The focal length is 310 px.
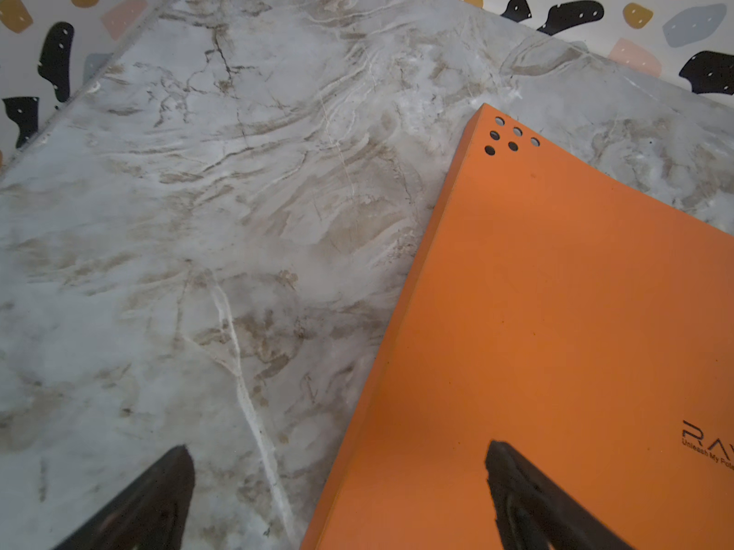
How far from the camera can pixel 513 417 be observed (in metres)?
0.17

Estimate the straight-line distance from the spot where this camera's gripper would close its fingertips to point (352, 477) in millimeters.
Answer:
56

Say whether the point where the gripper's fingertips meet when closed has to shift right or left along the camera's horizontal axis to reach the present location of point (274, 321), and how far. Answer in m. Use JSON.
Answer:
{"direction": "left", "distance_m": 0.045}

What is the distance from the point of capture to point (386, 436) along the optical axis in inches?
5.81

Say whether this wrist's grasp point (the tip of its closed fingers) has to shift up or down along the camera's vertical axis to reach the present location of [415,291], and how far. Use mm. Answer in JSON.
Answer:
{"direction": "up", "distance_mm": 46}

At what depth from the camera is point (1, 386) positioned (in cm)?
13.6

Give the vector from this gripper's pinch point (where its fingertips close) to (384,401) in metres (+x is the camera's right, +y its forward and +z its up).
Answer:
(0.017, 0.061, -0.004)

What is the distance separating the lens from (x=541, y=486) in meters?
0.07

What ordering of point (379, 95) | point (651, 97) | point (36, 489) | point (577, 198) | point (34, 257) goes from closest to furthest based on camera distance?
point (36, 489), point (34, 257), point (577, 198), point (379, 95), point (651, 97)

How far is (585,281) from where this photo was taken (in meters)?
0.21

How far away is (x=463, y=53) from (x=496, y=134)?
0.11 metres

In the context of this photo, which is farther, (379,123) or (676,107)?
(676,107)

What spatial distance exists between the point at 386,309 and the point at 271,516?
117mm

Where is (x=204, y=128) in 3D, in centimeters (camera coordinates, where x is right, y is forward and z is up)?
(-11.7, 21.3, 9.7)

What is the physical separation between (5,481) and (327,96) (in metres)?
0.29

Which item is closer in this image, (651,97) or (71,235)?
(71,235)

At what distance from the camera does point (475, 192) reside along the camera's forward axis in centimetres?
21.0

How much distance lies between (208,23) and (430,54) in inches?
7.42

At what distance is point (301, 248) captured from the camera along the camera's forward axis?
0.19 m

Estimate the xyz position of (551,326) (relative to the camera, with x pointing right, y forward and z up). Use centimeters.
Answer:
(10.8, 19.1, -2.9)

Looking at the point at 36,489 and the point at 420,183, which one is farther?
the point at 420,183

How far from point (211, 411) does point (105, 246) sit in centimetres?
11.4

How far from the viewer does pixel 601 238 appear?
226mm

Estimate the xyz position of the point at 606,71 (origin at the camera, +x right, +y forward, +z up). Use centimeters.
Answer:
(22.0, 31.6, 17.6)

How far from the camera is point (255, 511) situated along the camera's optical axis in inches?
5.48

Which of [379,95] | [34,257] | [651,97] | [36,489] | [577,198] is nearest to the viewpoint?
[36,489]

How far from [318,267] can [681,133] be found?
1.124 ft
